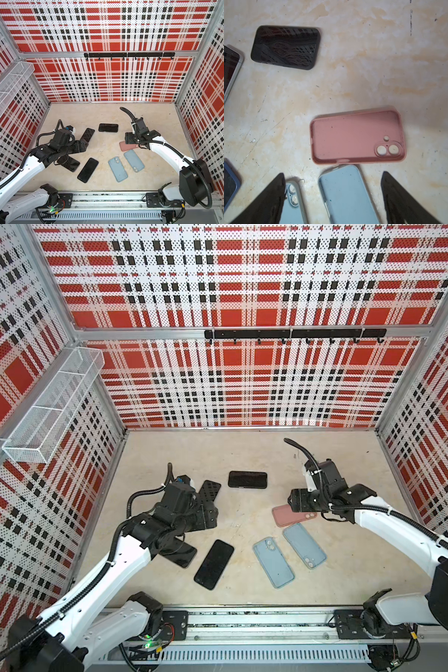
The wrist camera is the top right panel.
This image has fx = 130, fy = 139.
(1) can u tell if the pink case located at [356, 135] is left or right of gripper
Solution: Right.
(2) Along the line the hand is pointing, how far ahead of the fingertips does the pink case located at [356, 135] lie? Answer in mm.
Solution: Approx. 105 millimetres.
